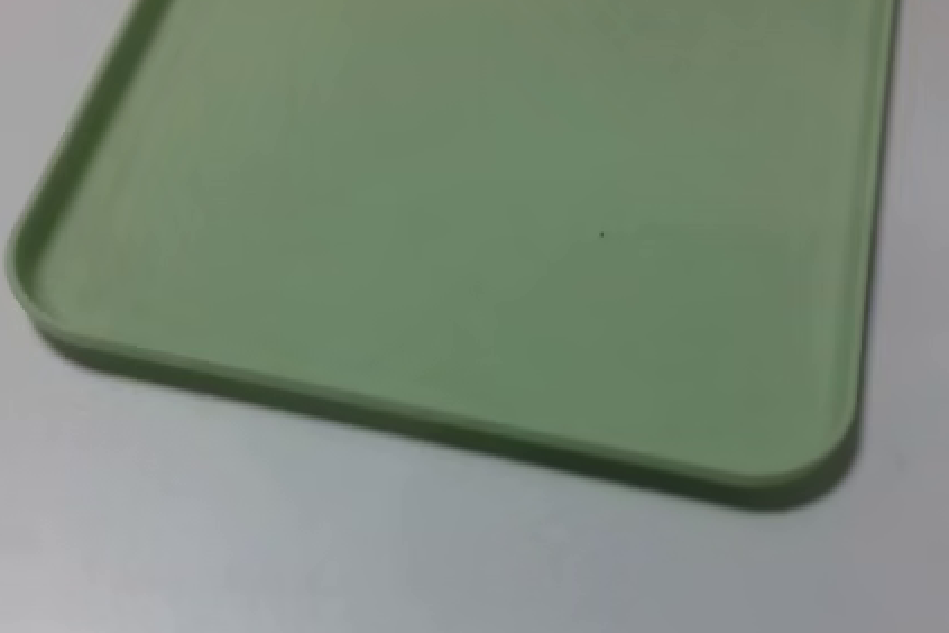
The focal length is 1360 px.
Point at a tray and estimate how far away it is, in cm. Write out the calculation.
Location: (496, 135)
Opposite edges: (83, 107), (878, 180)
Apparent span = √((878 − 83)² + (180 − 107)²) = 798 px
Real span ≈ 23.9 cm
Distance = focal length × real span ÷ apparent span = 1360 × 23.9 ÷ 798 = 40.7 cm
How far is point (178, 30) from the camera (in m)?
0.44
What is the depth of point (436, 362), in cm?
37.5
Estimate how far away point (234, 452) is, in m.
0.36
